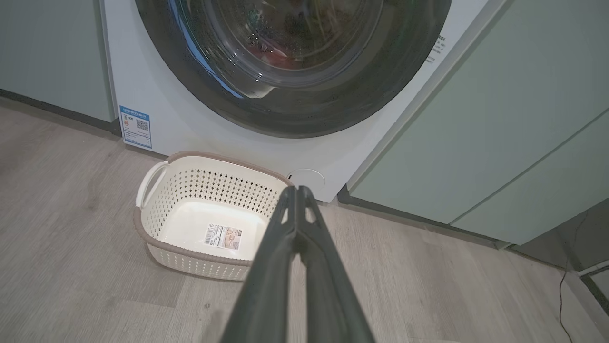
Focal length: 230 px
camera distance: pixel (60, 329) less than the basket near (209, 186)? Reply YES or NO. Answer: YES.
